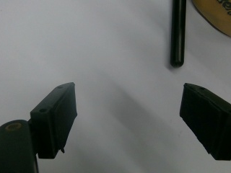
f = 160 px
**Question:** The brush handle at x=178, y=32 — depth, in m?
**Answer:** 0.138 m

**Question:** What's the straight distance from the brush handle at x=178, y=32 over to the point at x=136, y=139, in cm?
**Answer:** 10.4 cm

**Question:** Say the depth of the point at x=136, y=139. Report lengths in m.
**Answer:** 0.148 m

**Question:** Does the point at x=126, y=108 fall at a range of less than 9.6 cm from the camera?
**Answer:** no

